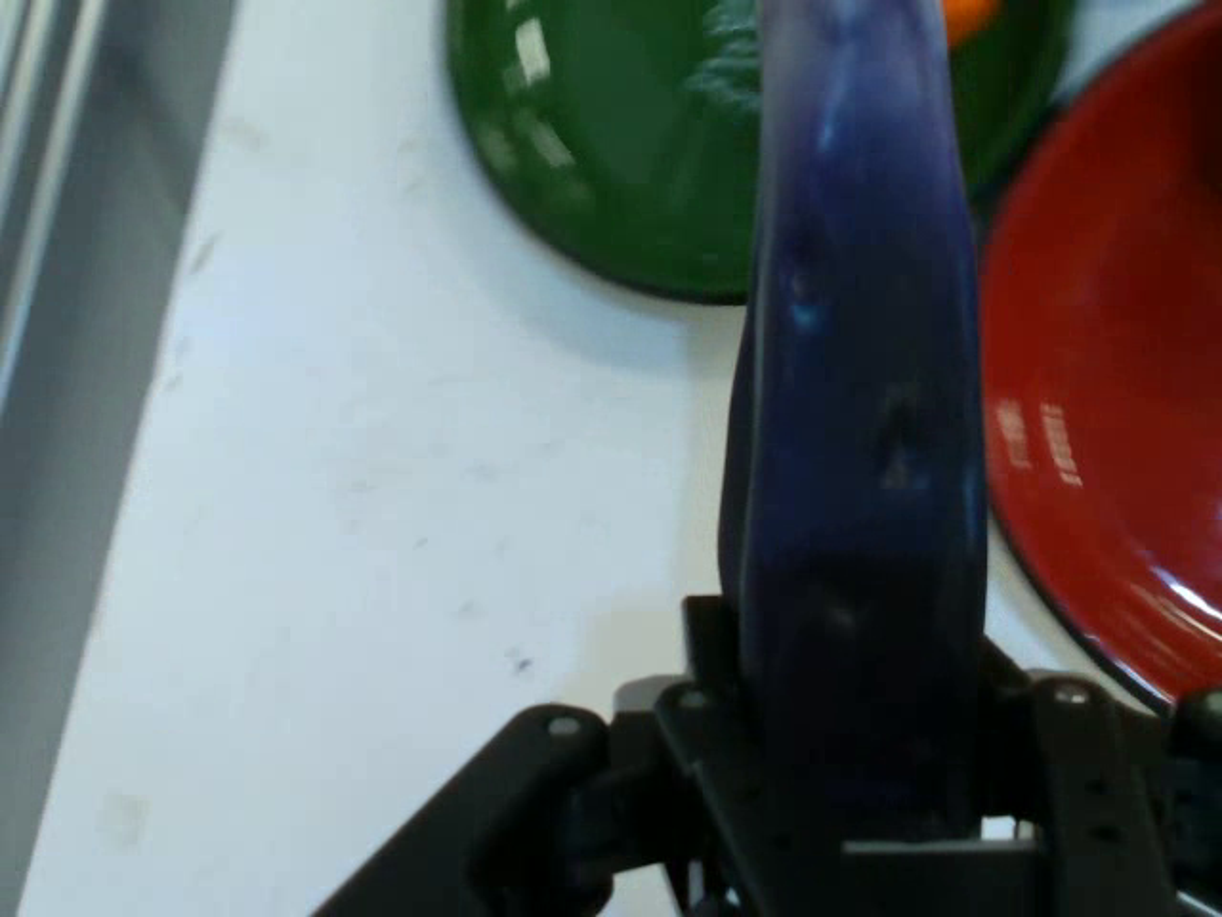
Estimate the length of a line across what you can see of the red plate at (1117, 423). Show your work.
Real span ≈ 17.5 cm
Opposite edges: (1101, 77), (1101, 650)
Span in pixels = 650 - 77 = 573 px
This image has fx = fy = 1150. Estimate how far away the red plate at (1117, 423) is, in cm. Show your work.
Distance = focal length · real span / span in pixels = 1150 · 17.5 / 573 = 35.1 cm
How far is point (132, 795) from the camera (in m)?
0.463
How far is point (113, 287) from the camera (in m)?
0.504
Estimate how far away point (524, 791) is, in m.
0.121
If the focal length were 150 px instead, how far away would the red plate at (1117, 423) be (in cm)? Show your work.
Distance = focal length · real span / span in pixels = 150 · 17.5 / 573 = 4.6 cm
